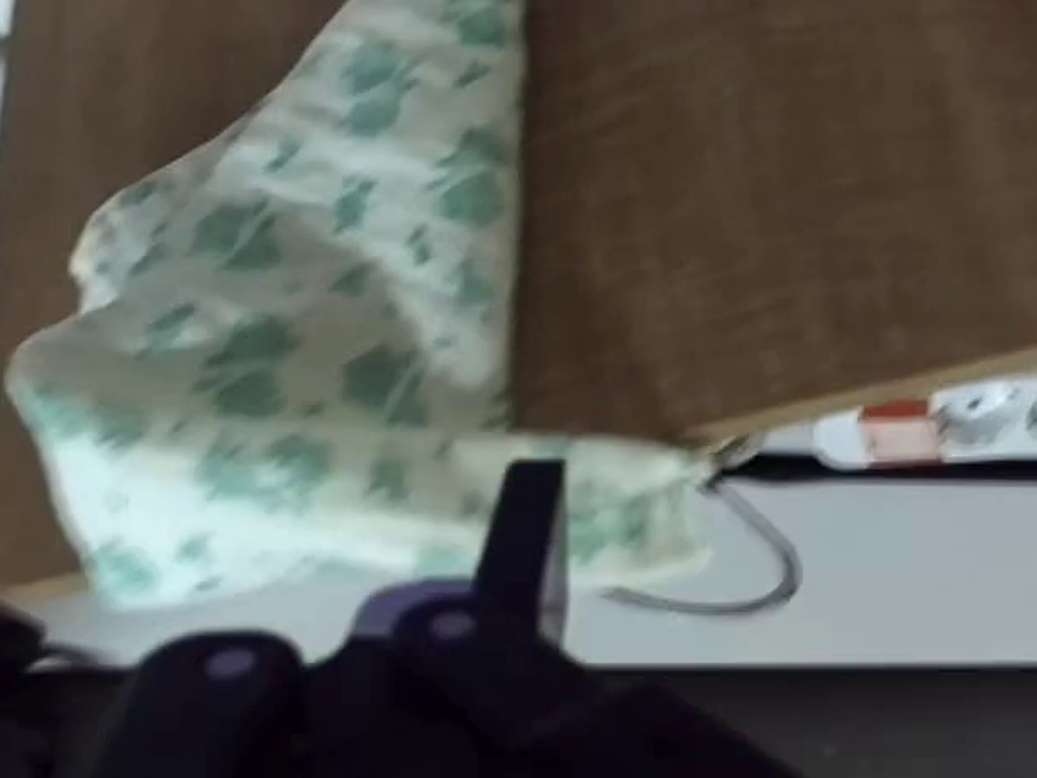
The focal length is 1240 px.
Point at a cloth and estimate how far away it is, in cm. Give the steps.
Location: (265, 392)
Edge pixels: (19, 408), (516, 233)
Apparent size = √((516 - 19)² + (408 - 233)²) = 527 px
Real size ≈ 11.2 cm
Distance from the camera = focal length · real size / apparent size = 1240 · 11.2 / 527 = 26.4 cm
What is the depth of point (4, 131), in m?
0.361
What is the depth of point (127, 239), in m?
0.312
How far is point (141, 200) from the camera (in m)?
0.317
